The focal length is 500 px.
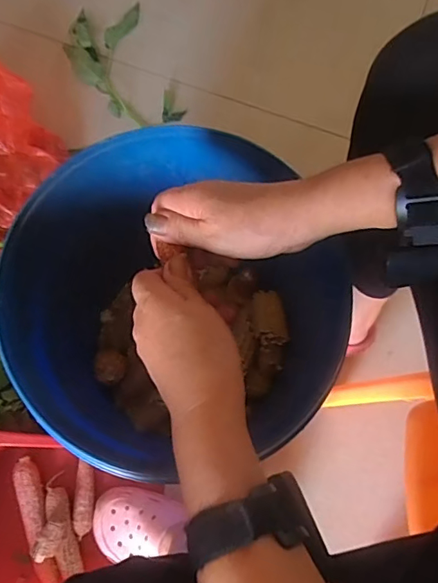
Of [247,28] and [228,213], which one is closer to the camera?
[228,213]

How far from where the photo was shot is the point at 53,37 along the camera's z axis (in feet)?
3.109

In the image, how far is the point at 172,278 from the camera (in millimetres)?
367

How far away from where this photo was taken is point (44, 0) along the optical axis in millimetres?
1035

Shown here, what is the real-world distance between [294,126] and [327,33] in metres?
0.274

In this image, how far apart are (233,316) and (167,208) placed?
358 millimetres

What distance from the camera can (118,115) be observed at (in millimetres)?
910

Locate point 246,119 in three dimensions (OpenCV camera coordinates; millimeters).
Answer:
(50, -315, 944)

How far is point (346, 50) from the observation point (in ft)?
3.523

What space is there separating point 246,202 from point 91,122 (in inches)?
27.00

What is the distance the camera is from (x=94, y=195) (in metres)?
0.515

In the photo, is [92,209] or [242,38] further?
[242,38]

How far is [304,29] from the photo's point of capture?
1.062 metres

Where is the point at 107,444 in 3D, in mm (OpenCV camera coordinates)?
(-102, 139, 442)

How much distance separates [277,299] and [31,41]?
28.21 inches

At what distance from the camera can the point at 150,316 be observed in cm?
33.7

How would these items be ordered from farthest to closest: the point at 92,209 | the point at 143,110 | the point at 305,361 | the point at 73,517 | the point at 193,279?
the point at 143,110, the point at 73,517, the point at 305,361, the point at 92,209, the point at 193,279

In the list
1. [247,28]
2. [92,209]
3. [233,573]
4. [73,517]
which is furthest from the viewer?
[247,28]

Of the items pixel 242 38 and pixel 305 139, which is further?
pixel 242 38

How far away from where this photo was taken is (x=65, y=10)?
1.035 meters

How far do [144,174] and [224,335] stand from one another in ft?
0.839

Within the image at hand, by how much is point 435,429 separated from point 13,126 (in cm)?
72.1

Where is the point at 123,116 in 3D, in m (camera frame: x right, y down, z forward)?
(-0.172, -0.311, 0.907)
